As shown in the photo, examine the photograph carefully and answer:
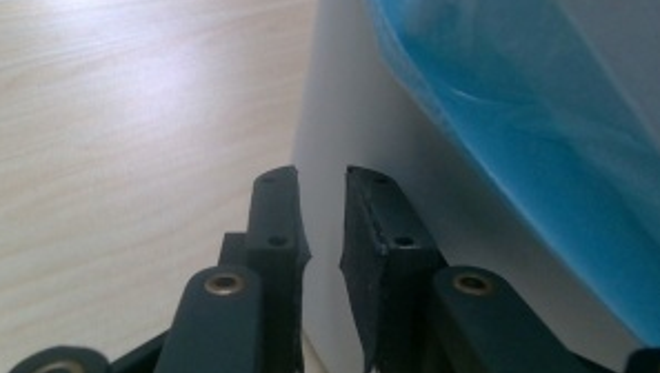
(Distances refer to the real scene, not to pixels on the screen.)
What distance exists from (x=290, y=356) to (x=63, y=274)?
0.422 feet

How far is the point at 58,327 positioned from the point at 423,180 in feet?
0.442

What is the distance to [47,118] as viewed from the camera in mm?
220

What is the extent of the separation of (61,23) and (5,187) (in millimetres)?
138

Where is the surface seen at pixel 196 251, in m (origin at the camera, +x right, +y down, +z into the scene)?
(-0.054, 0.026, 0.190)

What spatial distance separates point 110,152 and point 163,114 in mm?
38

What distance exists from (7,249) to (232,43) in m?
0.187

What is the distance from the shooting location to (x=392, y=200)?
0.302 feet

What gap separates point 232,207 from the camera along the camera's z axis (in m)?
0.210

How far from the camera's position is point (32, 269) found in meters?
0.166

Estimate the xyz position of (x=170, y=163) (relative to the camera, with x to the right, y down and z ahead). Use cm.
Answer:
(-7.5, -1.1, 21.9)

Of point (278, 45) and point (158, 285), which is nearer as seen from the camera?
point (158, 285)

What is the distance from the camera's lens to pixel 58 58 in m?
0.253

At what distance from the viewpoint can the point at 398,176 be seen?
3.96 inches

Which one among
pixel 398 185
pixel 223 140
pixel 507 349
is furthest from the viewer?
pixel 223 140

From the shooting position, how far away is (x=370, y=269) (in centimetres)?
8.5

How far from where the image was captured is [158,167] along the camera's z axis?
0.215 meters

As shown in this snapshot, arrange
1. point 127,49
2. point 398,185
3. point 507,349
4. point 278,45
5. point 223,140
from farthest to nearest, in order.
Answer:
1. point 278,45
2. point 127,49
3. point 223,140
4. point 398,185
5. point 507,349

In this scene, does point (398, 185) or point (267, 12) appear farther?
point (267, 12)

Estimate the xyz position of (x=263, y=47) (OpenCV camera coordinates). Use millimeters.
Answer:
(-44, -90, 308)

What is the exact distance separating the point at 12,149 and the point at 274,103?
0.134m

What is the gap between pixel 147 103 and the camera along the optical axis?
244 millimetres

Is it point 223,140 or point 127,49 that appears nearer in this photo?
point 223,140
